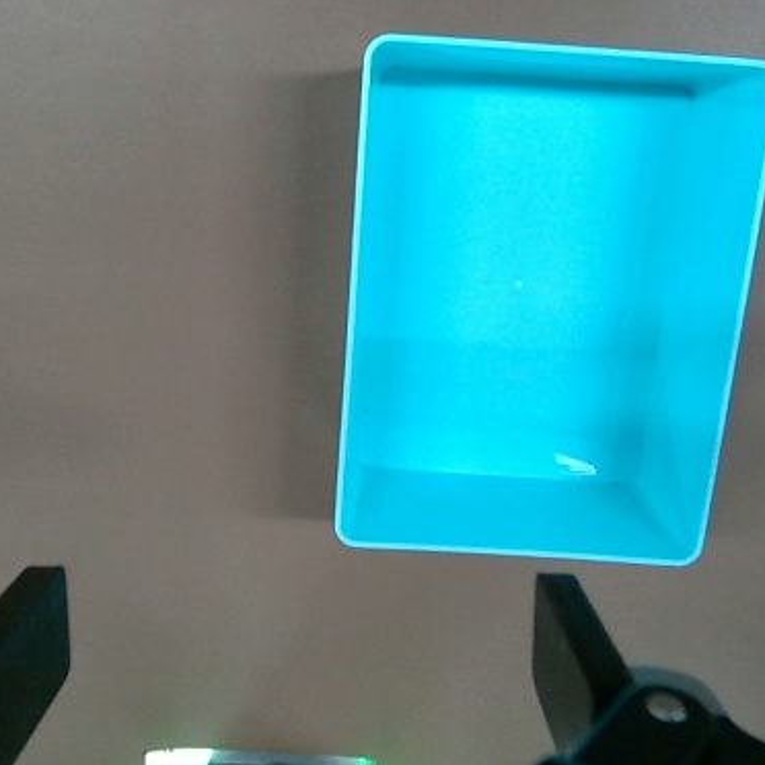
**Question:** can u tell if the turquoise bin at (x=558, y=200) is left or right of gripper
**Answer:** Right.

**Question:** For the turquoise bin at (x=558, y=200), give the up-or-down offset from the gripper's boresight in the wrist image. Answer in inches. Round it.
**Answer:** Up: 3 in.

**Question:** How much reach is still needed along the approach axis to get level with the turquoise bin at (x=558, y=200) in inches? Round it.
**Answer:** 16 in.

